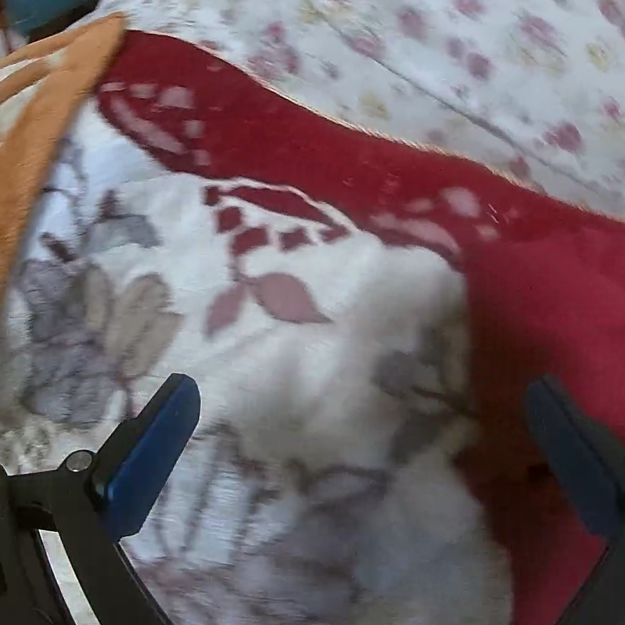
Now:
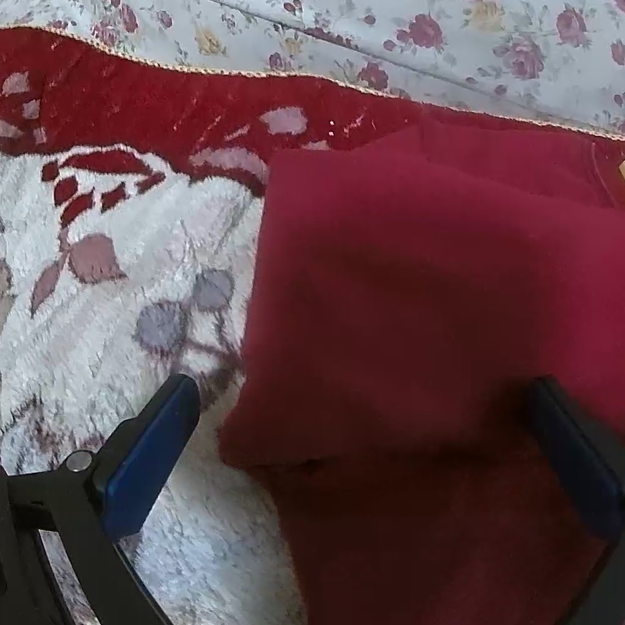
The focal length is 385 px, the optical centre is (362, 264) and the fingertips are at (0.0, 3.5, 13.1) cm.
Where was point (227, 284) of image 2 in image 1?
[444, 343]
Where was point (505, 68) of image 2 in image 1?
[624, 178]
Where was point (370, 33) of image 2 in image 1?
[523, 131]
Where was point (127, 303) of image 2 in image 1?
[346, 348]
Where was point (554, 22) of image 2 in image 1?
out of view
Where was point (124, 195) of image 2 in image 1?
[308, 241]
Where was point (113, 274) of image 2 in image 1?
[315, 318]
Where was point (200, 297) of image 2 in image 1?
[423, 352]
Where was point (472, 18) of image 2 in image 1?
[606, 133]
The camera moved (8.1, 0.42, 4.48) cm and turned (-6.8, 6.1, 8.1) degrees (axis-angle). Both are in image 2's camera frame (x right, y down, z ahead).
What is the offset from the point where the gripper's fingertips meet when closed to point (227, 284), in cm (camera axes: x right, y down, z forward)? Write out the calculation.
In image 1: (444, 343)
Lens distortion: small
With the camera's turn undone = (444, 343) rotated by (6.8, -6.1, -8.1) degrees = (408, 286)
Shift in x = 408 − 227 = 181 px
Pixels from centre = 408 − 362 = 46 px
Depth = (focal length × move right − pixels from centre × move ahead) ÷ shift = (385 × 8.1 − 46 × 4.48) ÷ 181 = (3118.5 − 206.08) ÷ 181 = 2912.42 ÷ 181 = 16.1 cm
Right of the camera ≈ -5.9 cm
Down from the camera ≈ 0.9 cm
From the fingertips = (right, down, depth) − fingertips = (-5.9, 0.9, 16.1) − (0.0, 3.5, 13.1) = (-5.9, -2.6, 3.0) cm
Would closing now pinch that exact spot? no
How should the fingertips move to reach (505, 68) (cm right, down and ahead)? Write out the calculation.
In image 1: (624, 178)
Lens distortion: too large to triangulate
Estimated depth ≈ 24.3 cm
Right of the camera ≈ 10.5 cm
Down from the camera ≈ -14.4 cm
From the fingertips = (right, down, depth) − fingertips = (10.5, -14.4, 24.3) − (0.0, 3.5, 13.1) = (10.5, -17.9, 11.2) cm
Would closing now pinch that exact spot? no
